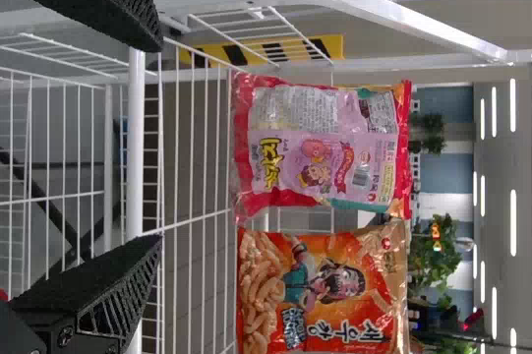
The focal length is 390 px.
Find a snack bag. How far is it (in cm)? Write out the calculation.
Location: (318, 293)
Edge pixels: (238, 297), (406, 289)
Apparent size = sqrt((406 - 238)^2 + (297 - 289)^2) = 168 px
True size: about 20.2 cm
Distance = focal length * true size / apparent size = 390 * 20.2 / 168 = 46.9 cm
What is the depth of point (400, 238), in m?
0.472
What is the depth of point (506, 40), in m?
1.371
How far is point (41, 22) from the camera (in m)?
0.320
